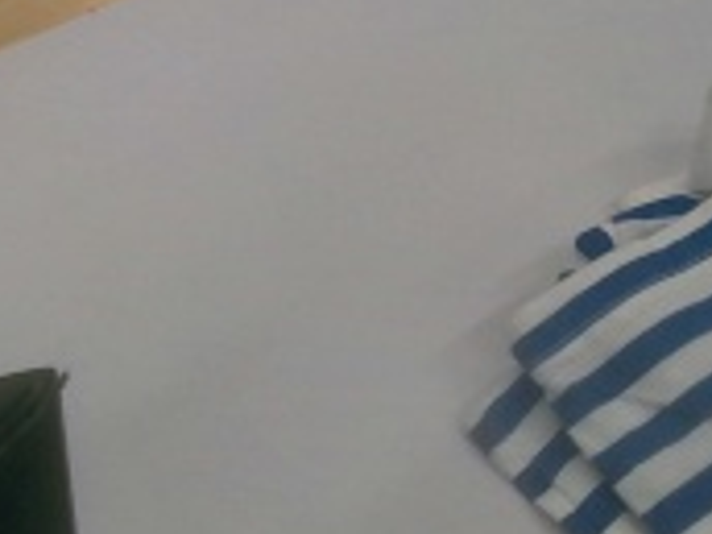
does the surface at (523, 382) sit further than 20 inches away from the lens No.
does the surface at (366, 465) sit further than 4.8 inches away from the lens Yes.
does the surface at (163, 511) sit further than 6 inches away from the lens Yes.
